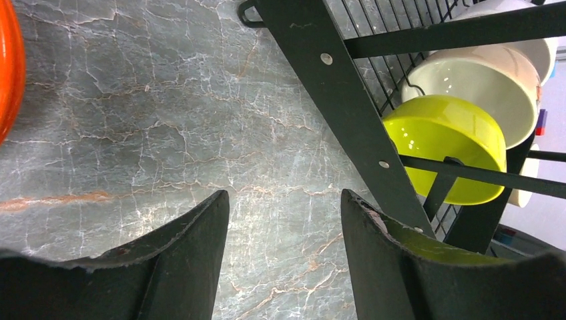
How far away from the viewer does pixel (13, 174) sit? 13.1cm
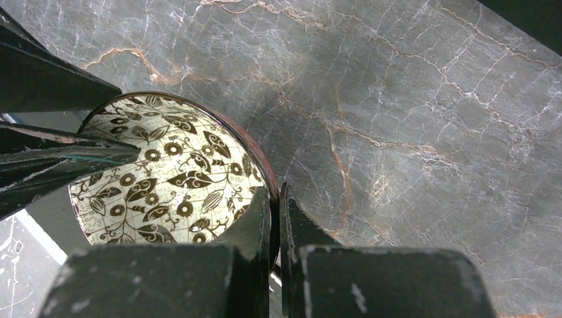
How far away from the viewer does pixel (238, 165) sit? 16.9cm
